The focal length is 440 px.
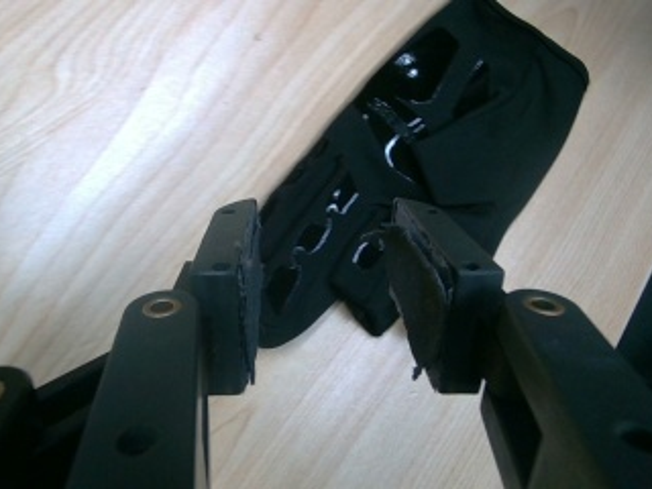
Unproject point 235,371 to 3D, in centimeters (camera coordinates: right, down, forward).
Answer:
(-1.8, 2.5, 8.4)

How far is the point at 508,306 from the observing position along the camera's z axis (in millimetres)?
77

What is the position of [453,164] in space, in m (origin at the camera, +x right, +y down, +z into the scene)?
(0.058, -0.037, 0.209)

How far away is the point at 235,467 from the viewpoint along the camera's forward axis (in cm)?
16.3

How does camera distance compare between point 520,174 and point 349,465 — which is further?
point 520,174

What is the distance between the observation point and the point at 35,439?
0.193 feet

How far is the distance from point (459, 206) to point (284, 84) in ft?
0.334

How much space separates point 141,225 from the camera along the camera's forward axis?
17.6 cm

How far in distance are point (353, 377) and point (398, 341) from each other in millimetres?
26

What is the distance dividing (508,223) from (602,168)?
0.084m

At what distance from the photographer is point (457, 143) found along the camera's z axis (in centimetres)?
21.1

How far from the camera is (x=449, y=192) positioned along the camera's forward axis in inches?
8.10

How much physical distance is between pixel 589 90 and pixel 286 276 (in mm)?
226

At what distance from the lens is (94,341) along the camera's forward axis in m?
0.160

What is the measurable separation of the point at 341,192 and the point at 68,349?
0.405ft

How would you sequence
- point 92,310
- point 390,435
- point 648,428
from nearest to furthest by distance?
point 648,428
point 92,310
point 390,435

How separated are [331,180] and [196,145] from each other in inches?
2.43

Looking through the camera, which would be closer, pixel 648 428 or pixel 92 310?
pixel 648 428

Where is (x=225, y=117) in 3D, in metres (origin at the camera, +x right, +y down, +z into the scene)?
(-0.047, -0.059, 0.200)

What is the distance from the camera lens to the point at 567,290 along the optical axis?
0.228 m

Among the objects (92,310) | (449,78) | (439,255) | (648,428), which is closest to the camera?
(648,428)

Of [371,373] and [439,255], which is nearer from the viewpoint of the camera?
[439,255]

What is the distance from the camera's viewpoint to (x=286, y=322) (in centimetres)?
17.1
